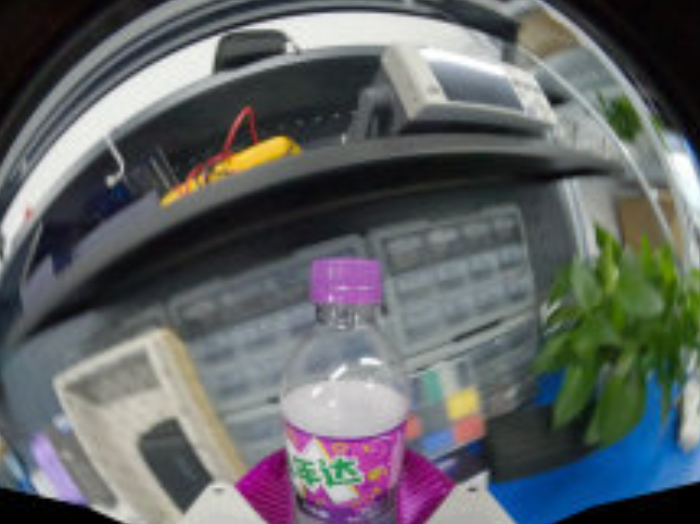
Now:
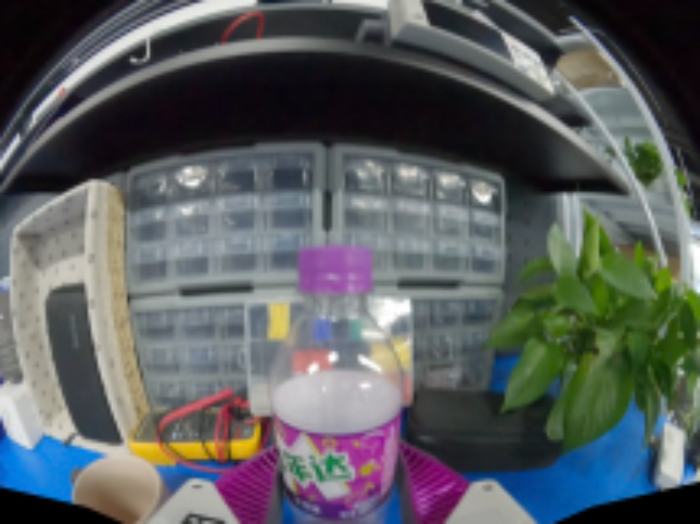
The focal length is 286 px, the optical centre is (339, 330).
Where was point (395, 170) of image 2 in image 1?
[429, 239]
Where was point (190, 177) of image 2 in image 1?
[240, 298]
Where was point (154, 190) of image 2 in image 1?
[207, 317]
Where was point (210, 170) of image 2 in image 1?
[258, 288]
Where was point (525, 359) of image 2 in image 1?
[566, 386]
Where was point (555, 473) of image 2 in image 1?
[599, 457]
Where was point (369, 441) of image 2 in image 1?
moved
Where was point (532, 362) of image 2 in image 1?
[571, 385]
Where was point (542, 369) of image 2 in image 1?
[579, 390]
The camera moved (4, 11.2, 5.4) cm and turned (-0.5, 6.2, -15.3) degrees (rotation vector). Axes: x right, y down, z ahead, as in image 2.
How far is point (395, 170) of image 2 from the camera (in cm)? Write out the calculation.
In image 1: (429, 239)
Lens distortion: too large to triangulate
Depth ≈ 32.7 cm
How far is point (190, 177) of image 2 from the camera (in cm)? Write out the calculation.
In image 1: (240, 298)
Lens distortion: too large to triangulate
Depth ≈ 28.3 cm
